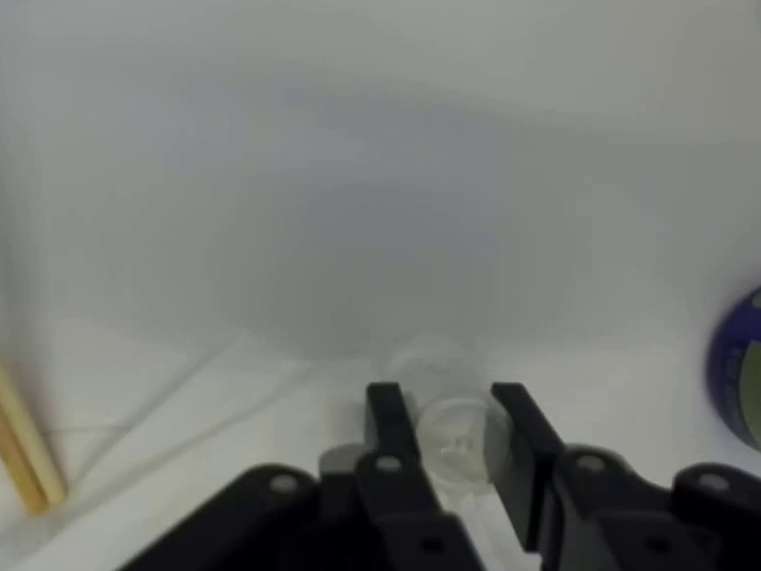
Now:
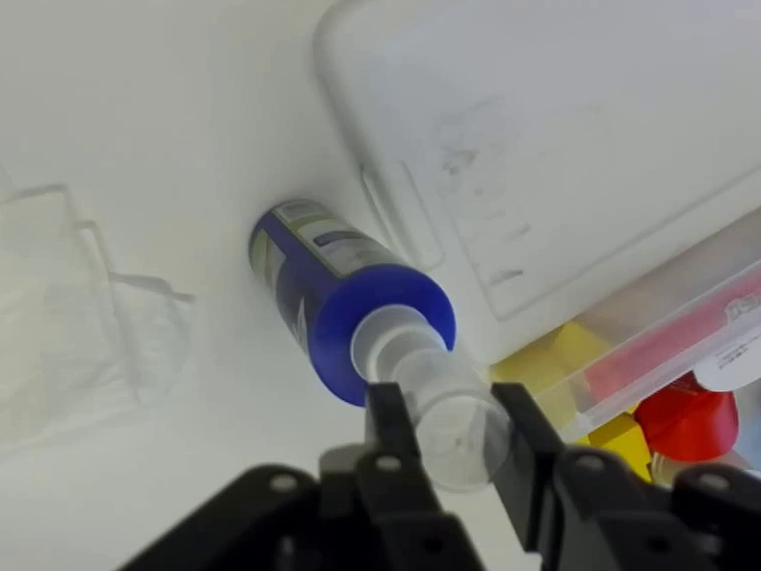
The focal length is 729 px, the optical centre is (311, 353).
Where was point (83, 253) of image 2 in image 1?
hidden
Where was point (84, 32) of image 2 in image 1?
[362, 68]
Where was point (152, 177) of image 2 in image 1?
[514, 293]
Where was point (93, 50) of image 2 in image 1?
[382, 95]
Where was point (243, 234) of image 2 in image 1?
[700, 356]
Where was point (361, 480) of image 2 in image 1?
on the gripper
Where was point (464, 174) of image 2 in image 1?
out of view
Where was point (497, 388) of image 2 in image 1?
on the gripper
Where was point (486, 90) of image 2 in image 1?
out of view
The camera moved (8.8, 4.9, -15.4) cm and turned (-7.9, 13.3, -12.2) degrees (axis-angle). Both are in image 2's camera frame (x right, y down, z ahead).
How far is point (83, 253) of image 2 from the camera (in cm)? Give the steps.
Same point in image 1: hidden, so can't triangulate
Estimated depth: about 34.5 cm
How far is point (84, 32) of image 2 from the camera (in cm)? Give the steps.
Same point in image 1: (362, 68)
Lens distortion: small
With the camera's turn undone = (362, 68) rotated by (7.9, -13.3, 12.2) degrees = (265, -55)
Disparity in x = 265 - 84 = 181 px
Pixels from centre = 265 - 311 = -46 px
Depth = (focal length * move right - pixels from centre * move ahead) / disparity = (729 * 8.8 - (-46) * (-15.4)) / 181 = (6415.2 - 708.4) / 181 = 5706.8 / 181 = 31.5 cm
